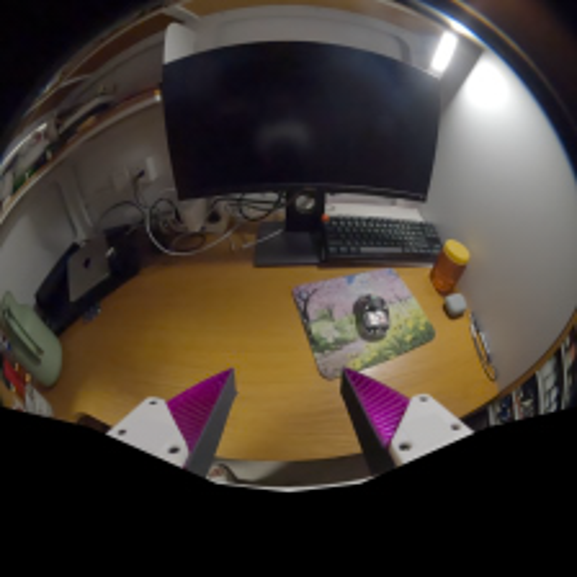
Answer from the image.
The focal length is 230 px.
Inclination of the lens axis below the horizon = 49°
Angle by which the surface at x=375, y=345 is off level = 2°
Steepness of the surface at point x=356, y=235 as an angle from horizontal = 13°
